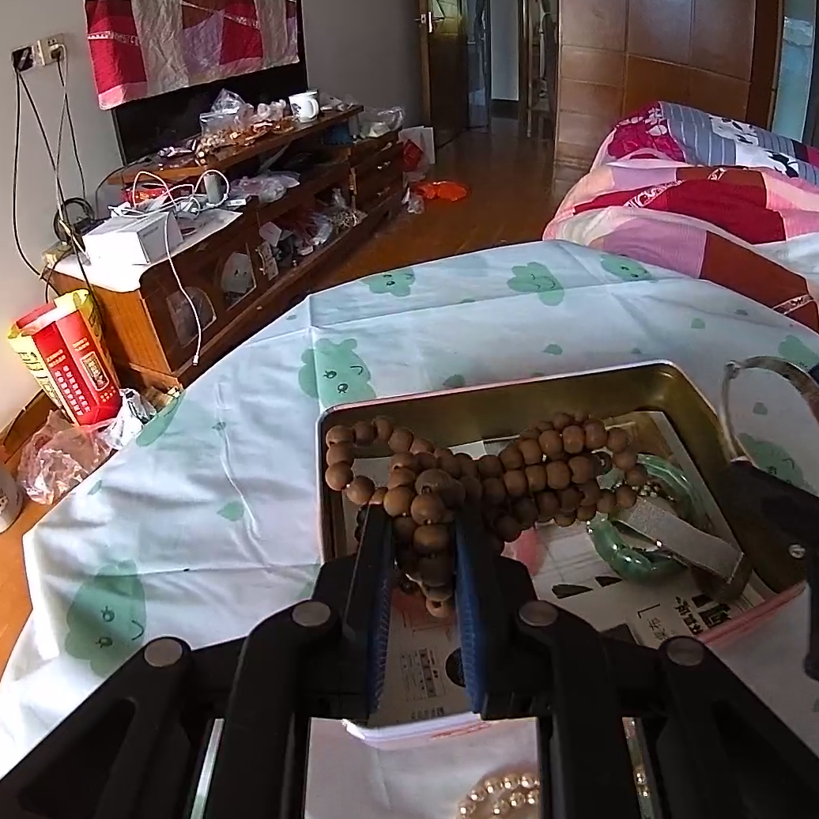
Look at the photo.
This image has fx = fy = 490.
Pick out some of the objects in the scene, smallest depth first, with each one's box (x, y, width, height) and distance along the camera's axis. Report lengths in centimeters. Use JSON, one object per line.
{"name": "white box", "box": [84, 211, 98, 55], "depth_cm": 87.2}
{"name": "red yellow bag", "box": [8, 289, 113, 137], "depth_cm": 96.4}
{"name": "wooden tv cabinet", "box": [92, 107, 311, 284], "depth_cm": 102.4}
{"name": "white mug", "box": [289, 90, 31, 33], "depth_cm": 131.7}

